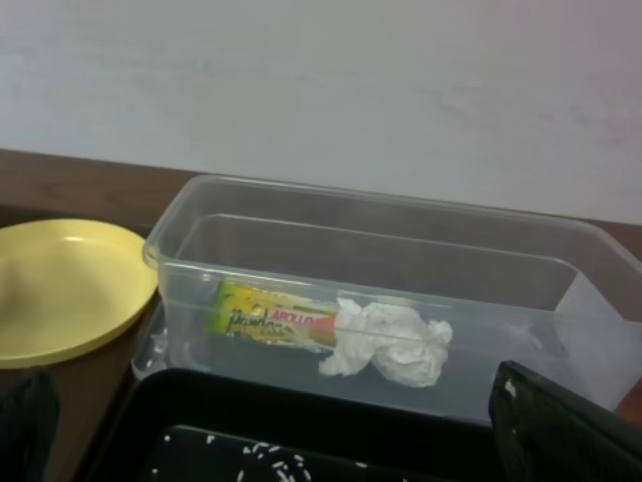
how far left or right do the fingers have to go to be in line with the yellow plate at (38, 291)
I need it in cm. Digits only. Use signs: + is right.
-19.0
Where's the white tissue at (384, 337) relative to the claw, left or right?
right
Along the approach direction, how far must the gripper still advance to reach the yellow plate, in cm? Digits only.
24.2
What forward advance puts the fingertips level with the white tissue at (384, 337), in cm? Digits only.
14.2
